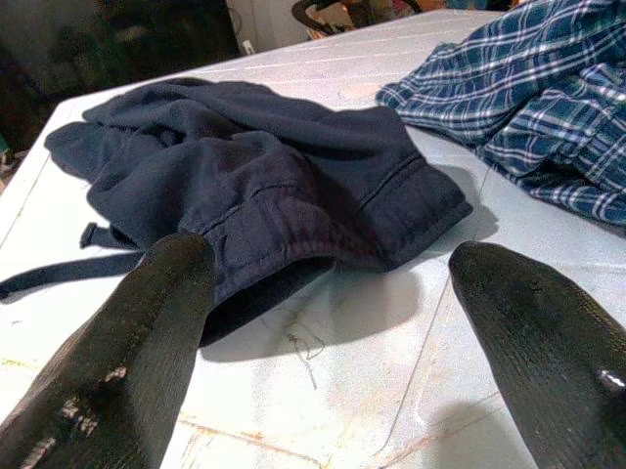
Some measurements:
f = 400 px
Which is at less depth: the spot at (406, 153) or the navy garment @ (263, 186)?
the navy garment @ (263, 186)
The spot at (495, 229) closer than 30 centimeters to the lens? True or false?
true
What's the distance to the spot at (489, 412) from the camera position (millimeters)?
Looks like 132 millimeters.
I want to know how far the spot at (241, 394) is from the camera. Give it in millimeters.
That's 151 millimeters.
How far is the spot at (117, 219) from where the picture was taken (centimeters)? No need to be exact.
It's 20 centimeters away.
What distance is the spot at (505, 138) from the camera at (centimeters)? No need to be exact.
Roughly 23 centimeters.
